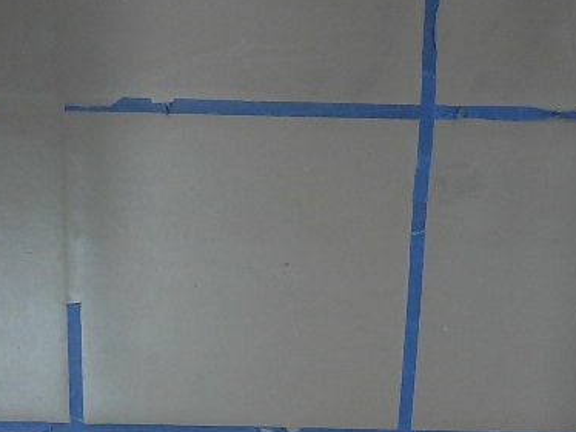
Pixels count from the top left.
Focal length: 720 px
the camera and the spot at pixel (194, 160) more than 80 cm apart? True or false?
false
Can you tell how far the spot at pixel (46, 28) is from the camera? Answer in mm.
~492 mm
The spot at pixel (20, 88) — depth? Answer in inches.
~19.5 in
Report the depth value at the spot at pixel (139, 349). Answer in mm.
~518 mm
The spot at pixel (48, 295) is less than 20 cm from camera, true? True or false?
false
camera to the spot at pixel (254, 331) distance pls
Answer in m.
~0.521 m
